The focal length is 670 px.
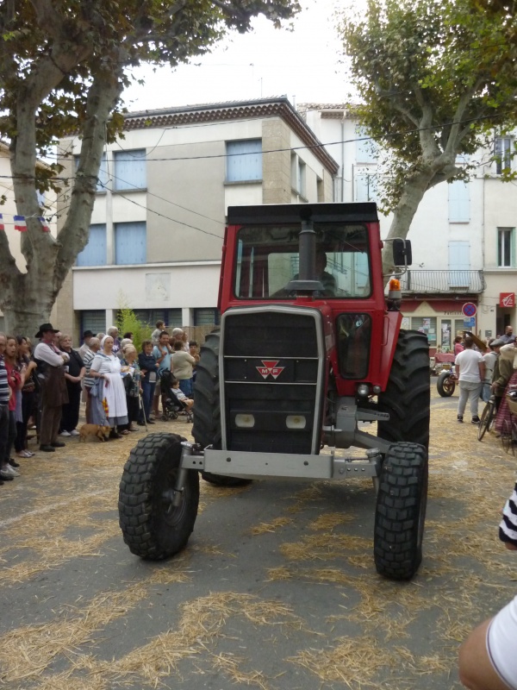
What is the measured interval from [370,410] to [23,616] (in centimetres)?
332

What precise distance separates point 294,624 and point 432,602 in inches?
33.1

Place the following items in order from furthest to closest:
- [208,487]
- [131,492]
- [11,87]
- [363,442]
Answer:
[11,87] > [208,487] > [363,442] > [131,492]

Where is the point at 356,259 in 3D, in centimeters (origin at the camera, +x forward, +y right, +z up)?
(540, 79, 69)

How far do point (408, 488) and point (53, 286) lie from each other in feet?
25.3

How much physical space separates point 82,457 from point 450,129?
1341 cm

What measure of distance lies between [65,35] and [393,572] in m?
8.81

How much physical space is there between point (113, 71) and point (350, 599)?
346 inches

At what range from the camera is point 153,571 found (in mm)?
4273

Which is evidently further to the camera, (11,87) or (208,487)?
(11,87)

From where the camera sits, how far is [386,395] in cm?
576

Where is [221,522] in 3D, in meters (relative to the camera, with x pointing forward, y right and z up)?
(5.41, -0.30, -1.44)

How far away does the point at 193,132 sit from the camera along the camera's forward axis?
2428 centimetres

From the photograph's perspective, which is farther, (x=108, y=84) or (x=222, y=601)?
(x=108, y=84)

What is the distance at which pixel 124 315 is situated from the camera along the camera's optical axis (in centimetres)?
2367

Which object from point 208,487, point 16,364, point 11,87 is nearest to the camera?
point 208,487

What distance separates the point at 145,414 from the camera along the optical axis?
1141cm

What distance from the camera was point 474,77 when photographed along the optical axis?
13.7m

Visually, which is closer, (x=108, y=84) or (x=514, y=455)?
(x=514, y=455)

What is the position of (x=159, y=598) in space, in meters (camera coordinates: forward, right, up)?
(3.84, -0.57, -1.46)

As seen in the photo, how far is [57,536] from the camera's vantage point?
16.8 feet

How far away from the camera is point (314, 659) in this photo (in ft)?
10.2

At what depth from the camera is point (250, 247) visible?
18.2 feet
